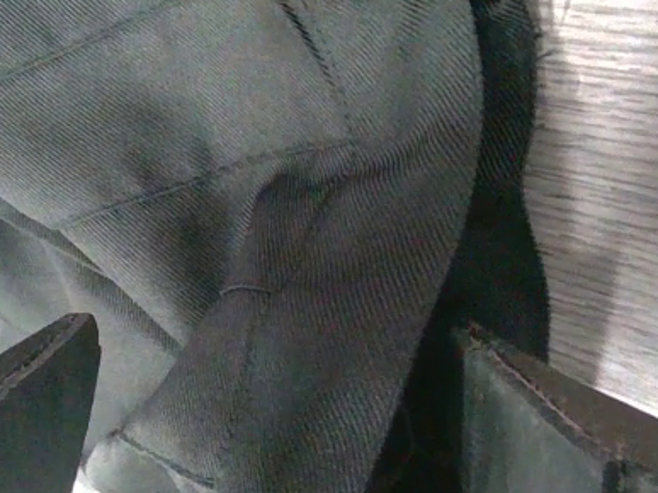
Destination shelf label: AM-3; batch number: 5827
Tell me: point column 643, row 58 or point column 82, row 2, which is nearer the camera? Point column 643, row 58
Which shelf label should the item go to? The item should go to shelf AM-3.
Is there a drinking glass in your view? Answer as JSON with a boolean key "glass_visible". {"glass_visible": false}
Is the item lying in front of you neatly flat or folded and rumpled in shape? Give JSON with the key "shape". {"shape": "folded and rumpled"}
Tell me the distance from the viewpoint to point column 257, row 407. 14.9 centimetres
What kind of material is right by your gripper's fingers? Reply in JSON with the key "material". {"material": "fabric"}
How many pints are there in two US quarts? There are four US pints in two US quarts.
